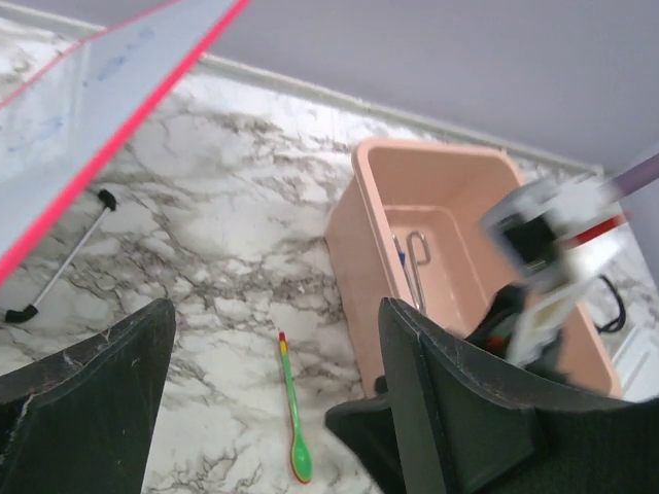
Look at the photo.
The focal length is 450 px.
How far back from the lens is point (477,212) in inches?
Approx. 22.1 inches
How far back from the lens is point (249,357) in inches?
Approx. 17.4 inches
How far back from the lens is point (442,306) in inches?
Approx. 22.4 inches
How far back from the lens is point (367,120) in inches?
Approx. 27.1 inches
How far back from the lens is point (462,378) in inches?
Approx. 3.2 inches
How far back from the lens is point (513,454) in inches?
Approx. 2.4 inches
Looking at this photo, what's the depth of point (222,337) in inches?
Approx. 17.4 inches
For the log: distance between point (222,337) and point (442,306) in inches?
Approx. 11.0 inches
